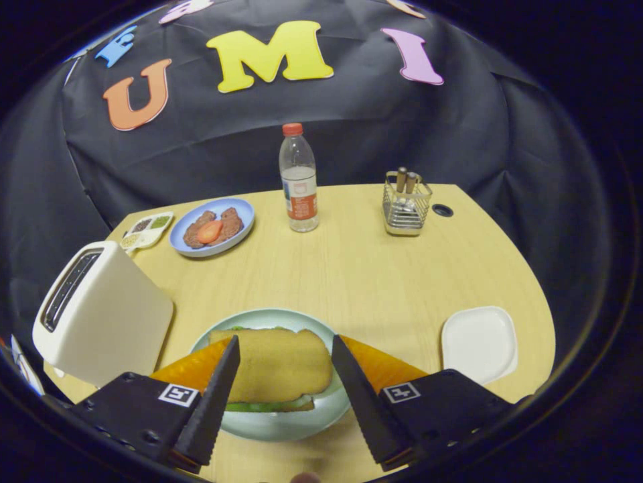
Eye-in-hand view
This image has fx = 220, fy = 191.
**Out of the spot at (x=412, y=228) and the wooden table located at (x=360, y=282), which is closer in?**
the wooden table located at (x=360, y=282)

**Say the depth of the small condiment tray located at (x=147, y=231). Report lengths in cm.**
45 cm

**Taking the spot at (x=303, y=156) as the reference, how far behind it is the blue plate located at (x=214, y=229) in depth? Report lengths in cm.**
9 cm

